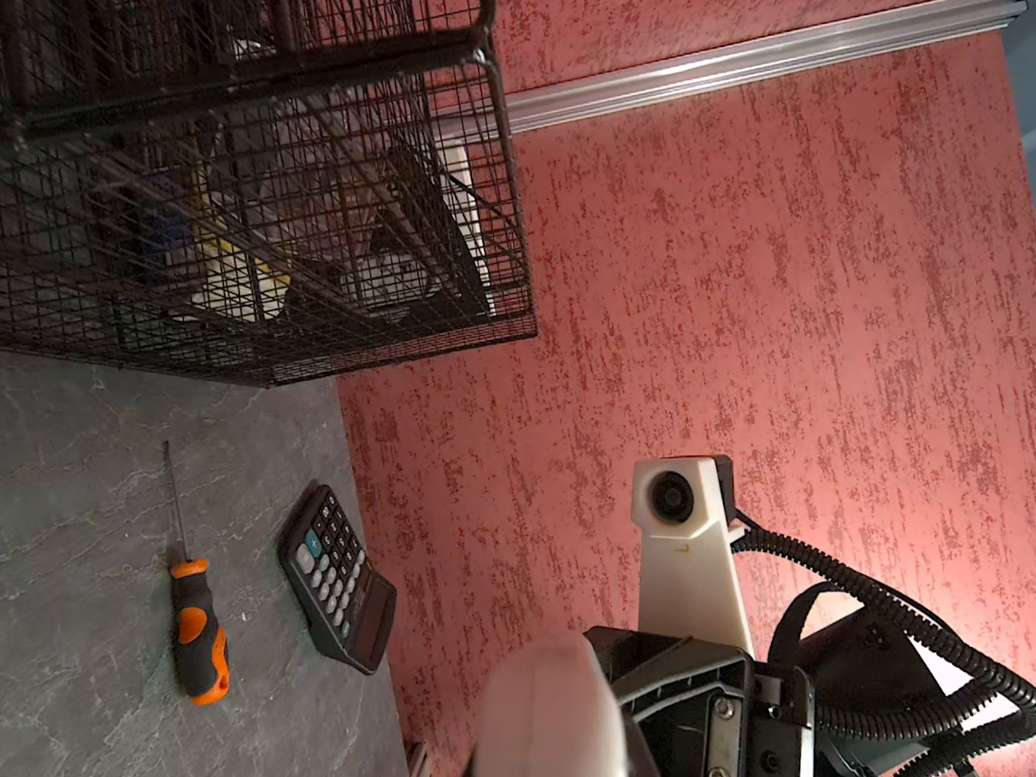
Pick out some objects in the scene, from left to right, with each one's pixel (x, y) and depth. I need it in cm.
orange and black screwdriver: [200, 641], 34.2 cm
black calculator: [349, 608], 54.5 cm

